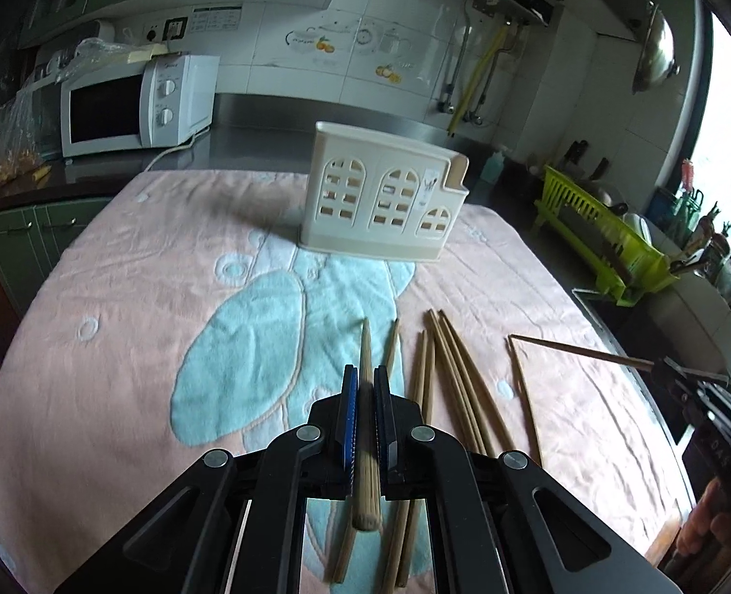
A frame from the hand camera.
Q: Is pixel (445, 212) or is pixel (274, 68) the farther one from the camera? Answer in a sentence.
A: In this photo, of pixel (445, 212) and pixel (274, 68), the more distant one is pixel (274, 68).
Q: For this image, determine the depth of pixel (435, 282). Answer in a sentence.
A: Seen from the camera, pixel (435, 282) lies at a depth of 14.5 inches.
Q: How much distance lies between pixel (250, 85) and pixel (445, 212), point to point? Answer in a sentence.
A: Measured point to point, pixel (250, 85) and pixel (445, 212) are 35.3 inches apart.
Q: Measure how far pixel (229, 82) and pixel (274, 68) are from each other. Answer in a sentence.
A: The distance from pixel (229, 82) to pixel (274, 68) is 6.3 inches.
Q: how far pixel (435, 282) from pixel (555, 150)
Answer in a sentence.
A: The vector from pixel (435, 282) to pixel (555, 150) has a length of 43.9 inches.
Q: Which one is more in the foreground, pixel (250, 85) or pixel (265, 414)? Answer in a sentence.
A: Out of pixel (250, 85) and pixel (265, 414), closest to the camera is pixel (265, 414).
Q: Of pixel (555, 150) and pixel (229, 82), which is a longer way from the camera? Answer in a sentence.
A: Of the two, pixel (555, 150) and pixel (229, 82), the farther is pixel (555, 150).
